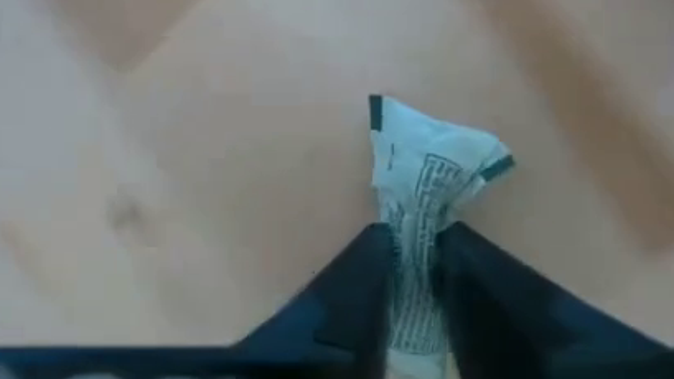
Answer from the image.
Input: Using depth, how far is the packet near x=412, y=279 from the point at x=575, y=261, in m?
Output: Roughly 0.032 m
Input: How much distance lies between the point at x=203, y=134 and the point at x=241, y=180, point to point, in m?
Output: Roughly 0.013 m
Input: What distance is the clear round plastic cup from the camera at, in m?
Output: Clear round plastic cup not visible
